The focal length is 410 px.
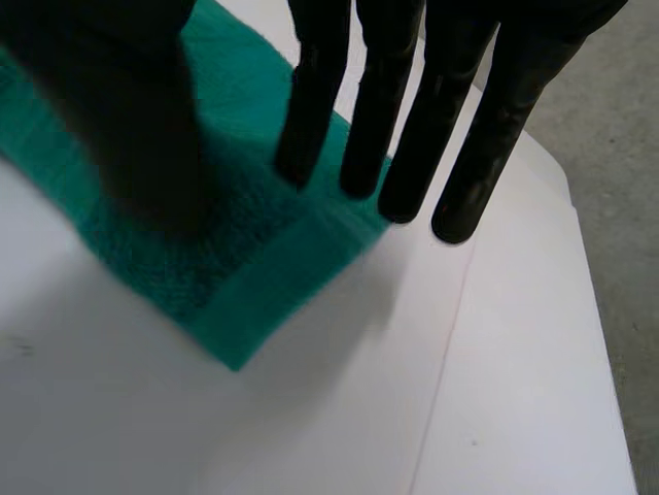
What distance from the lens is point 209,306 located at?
0.136 m

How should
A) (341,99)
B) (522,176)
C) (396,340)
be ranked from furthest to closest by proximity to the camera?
(522,176) > (341,99) > (396,340)

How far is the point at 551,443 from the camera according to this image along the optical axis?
193mm

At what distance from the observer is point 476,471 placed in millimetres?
160

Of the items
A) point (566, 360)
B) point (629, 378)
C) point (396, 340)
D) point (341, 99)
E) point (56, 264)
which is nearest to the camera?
point (56, 264)

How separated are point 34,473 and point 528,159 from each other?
0.563 meters

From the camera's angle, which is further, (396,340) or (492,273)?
(492,273)

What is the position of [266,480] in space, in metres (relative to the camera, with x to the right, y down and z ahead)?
(-0.017, 0.069, 0.117)

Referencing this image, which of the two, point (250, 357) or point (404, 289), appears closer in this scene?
point (250, 357)

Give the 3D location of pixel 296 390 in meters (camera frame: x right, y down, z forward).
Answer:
(-0.010, 0.050, 0.139)

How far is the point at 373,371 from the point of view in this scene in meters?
0.161

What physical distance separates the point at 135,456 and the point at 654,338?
86.5 centimetres

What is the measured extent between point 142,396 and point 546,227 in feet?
1.192

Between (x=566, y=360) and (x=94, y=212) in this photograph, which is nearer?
(x=94, y=212)

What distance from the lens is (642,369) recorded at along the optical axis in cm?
73.4

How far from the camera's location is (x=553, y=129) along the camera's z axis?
0.604m

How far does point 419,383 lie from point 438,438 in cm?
2.2

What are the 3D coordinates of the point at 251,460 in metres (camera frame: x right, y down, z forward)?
(-0.022, 0.063, 0.118)

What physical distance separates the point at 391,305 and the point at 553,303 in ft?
0.524

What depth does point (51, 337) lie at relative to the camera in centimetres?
10.7

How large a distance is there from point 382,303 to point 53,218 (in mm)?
132

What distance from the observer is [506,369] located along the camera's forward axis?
0.208 m

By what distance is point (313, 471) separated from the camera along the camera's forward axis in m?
0.126
